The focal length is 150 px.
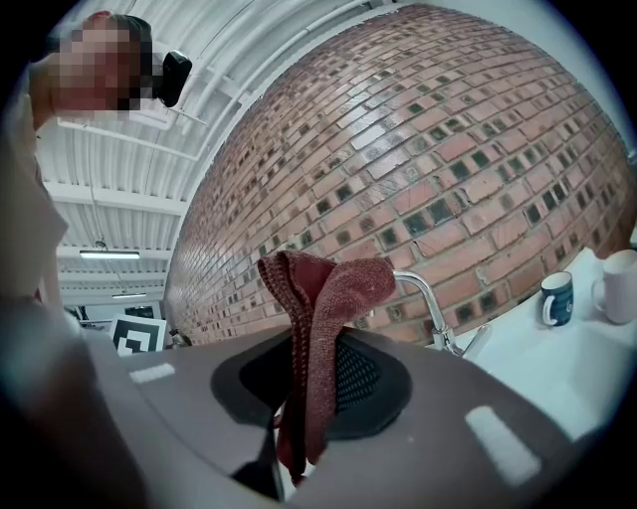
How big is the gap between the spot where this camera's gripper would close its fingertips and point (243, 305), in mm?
731

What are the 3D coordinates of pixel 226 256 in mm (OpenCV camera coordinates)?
(-529, 32, 804)

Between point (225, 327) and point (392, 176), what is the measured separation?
1160 mm

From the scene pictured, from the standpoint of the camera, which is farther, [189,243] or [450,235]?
[189,243]

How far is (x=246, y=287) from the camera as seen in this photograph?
0.684 m

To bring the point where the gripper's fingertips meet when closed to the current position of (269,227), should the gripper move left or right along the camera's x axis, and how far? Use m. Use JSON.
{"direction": "left", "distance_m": 0.189}

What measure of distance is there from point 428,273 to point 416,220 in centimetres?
13.3

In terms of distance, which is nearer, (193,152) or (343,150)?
(343,150)

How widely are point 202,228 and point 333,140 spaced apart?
1215 mm

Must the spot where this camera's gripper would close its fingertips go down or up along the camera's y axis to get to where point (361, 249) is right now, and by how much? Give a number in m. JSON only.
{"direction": "up", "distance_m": 0.060}

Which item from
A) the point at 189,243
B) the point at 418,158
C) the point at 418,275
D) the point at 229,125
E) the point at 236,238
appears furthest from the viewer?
the point at 189,243

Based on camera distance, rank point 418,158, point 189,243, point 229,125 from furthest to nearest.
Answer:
point 189,243
point 229,125
point 418,158

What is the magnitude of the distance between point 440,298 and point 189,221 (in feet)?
6.870

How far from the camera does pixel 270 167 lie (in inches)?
24.38

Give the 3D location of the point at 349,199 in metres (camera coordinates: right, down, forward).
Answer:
(0.097, -0.152, 0.418)

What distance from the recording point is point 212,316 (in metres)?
0.947

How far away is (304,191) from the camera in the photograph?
0.508 metres

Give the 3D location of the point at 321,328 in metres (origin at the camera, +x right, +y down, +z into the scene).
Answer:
(0.003, 0.048, 0.088)

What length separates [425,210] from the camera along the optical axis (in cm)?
31.1

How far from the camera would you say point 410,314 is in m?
0.322

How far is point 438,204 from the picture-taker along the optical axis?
29.4 cm

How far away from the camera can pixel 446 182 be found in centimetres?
28.0

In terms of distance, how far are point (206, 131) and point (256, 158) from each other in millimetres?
905

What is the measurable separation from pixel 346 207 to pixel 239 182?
27.08 inches

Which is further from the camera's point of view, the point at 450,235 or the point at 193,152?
the point at 193,152

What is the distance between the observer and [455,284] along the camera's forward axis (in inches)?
10.62

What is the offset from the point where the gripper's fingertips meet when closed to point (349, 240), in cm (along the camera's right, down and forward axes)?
(10.1, -8.5, 31.0)
